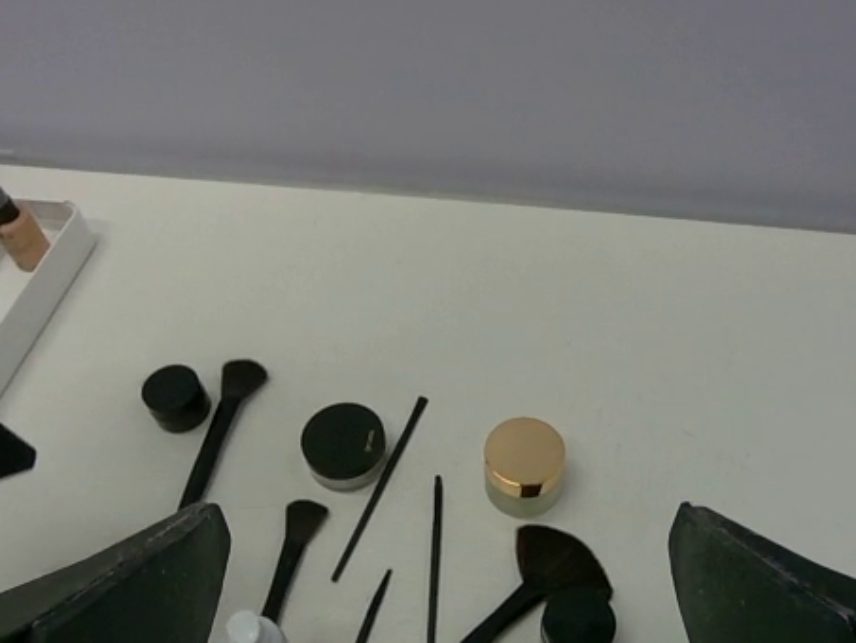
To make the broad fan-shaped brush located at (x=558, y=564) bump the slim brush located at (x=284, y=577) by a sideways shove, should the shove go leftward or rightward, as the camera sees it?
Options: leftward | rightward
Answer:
leftward
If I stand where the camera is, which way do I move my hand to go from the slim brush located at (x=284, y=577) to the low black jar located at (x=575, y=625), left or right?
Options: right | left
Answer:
right
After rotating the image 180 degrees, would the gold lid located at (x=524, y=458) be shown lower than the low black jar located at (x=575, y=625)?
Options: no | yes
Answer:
yes
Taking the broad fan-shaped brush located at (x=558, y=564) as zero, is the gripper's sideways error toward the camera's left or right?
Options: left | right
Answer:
left
